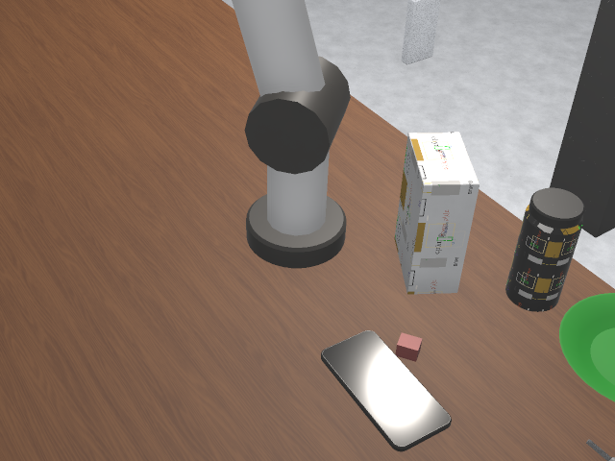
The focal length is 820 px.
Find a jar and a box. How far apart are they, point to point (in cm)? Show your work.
Jar: pixel (545, 249), depth: about 93.0 cm
Box: pixel (434, 211), depth: about 93.3 cm
Difference in the image plane: about 13.1 cm
Depth difference = 93.3 - 93.0 = 0.3 cm
Straight-line distance = sqrt(difference in the image plane^2 + depth difference^2) = sqrt(13.1^2 + 0.3^2) = 13.1 cm
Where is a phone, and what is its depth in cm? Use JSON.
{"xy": [385, 390], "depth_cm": 89.0}
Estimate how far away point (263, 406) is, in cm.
87.9
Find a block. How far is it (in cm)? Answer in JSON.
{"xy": [408, 347], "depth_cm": 92.5}
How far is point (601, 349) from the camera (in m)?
0.951
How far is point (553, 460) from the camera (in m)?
0.838
